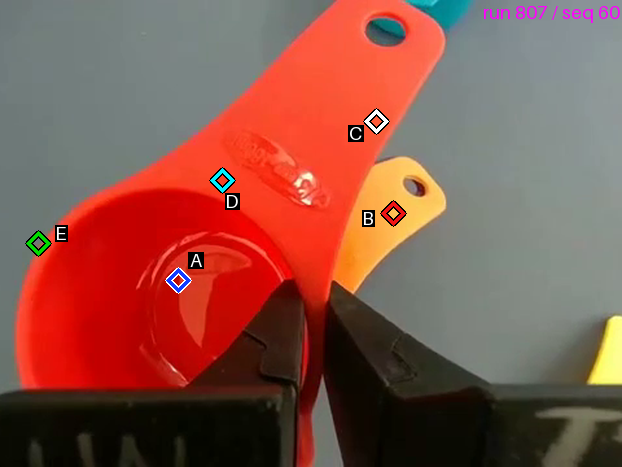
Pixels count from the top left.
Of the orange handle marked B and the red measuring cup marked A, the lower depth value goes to the red measuring cup.
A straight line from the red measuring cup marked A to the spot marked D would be 40mm long.
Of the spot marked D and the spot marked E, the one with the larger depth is the spot marked E.
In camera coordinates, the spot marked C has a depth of 122mm.
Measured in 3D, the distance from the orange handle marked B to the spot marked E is 157mm.
